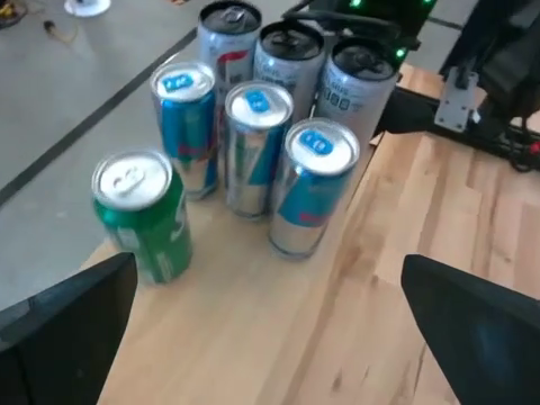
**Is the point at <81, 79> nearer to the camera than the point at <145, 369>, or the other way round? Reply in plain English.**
That would be the point at <145, 369>.

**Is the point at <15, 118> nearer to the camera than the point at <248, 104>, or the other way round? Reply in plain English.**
That would be the point at <248, 104>.

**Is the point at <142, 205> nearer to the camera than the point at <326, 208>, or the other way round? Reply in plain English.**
That would be the point at <142, 205>.

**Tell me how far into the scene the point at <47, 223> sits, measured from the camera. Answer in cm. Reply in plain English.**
Roughly 141.1cm from the viewpoint.

